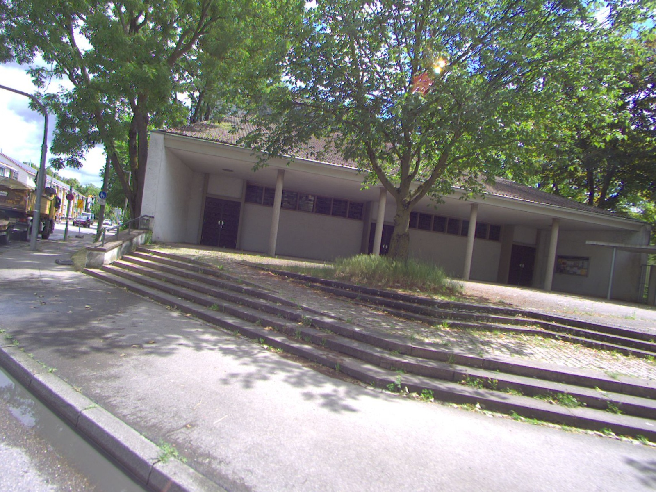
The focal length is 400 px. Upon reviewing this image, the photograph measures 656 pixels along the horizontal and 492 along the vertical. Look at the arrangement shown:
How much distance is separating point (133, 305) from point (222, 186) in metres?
14.3

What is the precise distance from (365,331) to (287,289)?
10.2 ft

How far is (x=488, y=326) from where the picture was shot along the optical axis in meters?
7.21

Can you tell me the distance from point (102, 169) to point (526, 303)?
68.3 meters

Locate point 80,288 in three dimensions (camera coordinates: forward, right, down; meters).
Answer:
(8.12, -5.12, 0.85)

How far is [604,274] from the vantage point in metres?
22.9

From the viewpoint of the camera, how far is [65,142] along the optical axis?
1438 cm

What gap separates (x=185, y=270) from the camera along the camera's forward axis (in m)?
10.0

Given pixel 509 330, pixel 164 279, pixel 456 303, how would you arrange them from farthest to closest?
pixel 164 279
pixel 456 303
pixel 509 330

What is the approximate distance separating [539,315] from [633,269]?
58.4 ft

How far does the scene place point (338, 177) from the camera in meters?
17.2

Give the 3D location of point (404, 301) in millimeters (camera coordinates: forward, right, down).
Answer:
(8113, 1502, 1065)

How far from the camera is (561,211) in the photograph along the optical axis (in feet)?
65.9

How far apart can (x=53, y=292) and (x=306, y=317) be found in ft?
16.5

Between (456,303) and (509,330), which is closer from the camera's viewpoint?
(509,330)

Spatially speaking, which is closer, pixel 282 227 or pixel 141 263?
pixel 141 263

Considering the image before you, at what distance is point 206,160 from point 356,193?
7617 millimetres

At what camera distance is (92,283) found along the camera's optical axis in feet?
29.8

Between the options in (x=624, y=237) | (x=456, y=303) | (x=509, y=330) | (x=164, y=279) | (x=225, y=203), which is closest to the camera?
(x=509, y=330)

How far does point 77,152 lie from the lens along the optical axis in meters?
14.5

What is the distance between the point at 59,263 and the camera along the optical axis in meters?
11.7

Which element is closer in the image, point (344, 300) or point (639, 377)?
point (639, 377)

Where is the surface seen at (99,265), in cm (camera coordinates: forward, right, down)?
(1088, -634, 51)
